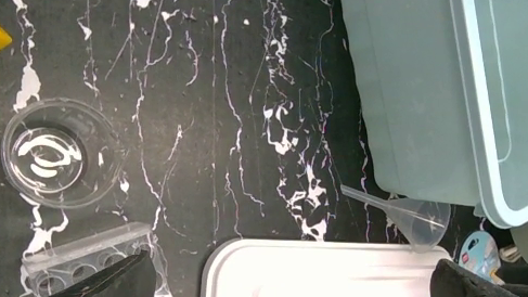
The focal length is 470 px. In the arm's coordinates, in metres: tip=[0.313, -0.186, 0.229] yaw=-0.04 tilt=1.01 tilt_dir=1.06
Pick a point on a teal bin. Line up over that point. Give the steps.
Teal bin: at (494, 154)
Going straight down, the gripper lands at: (122, 229)
Error right in the image ≈ 0.217 m
Error up in the image ≈ 0.051 m
Image right, in the arm's axes = (cos(yaw), sin(yaw)) = (cos(-0.04), sin(-0.04)) = (0.999, -0.040)
Image up, in the arm's axes = (-sin(yaw), cos(yaw)) = (0.040, 0.999)
Move = error right × image right + error up × image up = 0.217 × (0.999, -0.040) + 0.051 × (0.040, 0.999) = (0.219, 0.042) m
Goal = tip + move = (0.313, -0.186) + (0.219, 0.042) = (0.532, -0.144) m
Length of the move = √(0.219² + 0.042²) = 0.223 m
Lined up already (within 0.02 m)? 0.223 ≥ 0.02, so no
